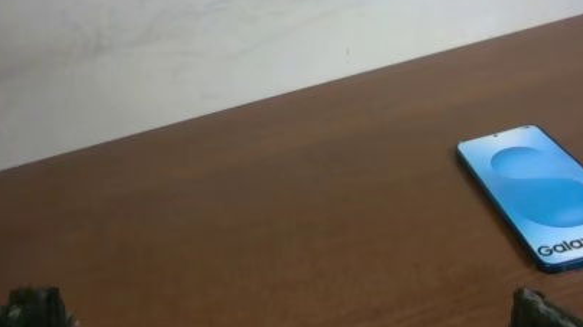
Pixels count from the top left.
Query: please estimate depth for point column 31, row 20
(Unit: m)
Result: 0.553 m
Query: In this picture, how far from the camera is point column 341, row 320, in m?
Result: 0.301 m
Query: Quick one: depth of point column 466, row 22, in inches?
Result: 24.0 in
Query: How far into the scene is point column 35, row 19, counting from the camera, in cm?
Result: 55.3 cm
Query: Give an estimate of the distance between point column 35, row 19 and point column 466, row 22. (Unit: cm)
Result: 54.0 cm
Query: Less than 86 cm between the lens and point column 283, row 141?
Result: yes
